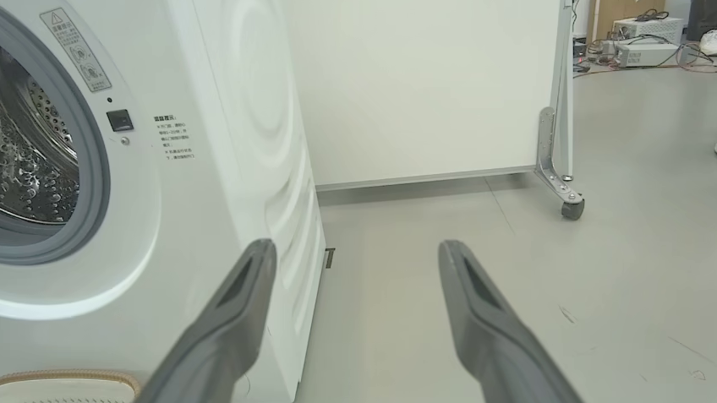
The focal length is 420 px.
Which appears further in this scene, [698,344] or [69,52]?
[698,344]

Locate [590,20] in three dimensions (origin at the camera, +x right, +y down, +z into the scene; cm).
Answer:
(145.1, -113.4, 275.2)

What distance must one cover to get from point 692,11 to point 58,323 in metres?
3.36

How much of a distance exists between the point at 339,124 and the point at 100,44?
2.344 feet

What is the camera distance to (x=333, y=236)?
1.06 metres

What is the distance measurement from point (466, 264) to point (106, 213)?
48.2 centimetres

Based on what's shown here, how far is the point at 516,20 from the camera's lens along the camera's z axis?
95.4cm

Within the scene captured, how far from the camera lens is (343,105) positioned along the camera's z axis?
3.403 ft

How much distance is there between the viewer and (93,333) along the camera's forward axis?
515 millimetres

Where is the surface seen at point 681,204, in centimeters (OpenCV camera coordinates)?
(76.7, 0.6, 100.2)

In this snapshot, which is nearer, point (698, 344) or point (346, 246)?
point (698, 344)

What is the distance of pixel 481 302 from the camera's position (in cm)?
9.1

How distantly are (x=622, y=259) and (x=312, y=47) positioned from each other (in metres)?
0.81

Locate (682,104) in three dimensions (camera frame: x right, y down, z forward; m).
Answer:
(1.239, -0.371, 1.647)

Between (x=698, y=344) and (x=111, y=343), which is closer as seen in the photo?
(x=111, y=343)

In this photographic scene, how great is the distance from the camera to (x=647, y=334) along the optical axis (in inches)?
26.01

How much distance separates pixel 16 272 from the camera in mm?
501

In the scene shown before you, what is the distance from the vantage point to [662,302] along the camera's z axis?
72.2 centimetres

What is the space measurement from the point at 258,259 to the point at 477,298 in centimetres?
5.2

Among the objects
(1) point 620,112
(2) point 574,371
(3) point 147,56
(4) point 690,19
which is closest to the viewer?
(3) point 147,56

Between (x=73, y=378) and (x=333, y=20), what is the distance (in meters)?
0.84

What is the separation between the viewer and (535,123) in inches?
41.83

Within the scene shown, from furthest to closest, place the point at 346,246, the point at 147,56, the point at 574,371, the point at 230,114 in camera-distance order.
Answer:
the point at 346,246
the point at 574,371
the point at 230,114
the point at 147,56
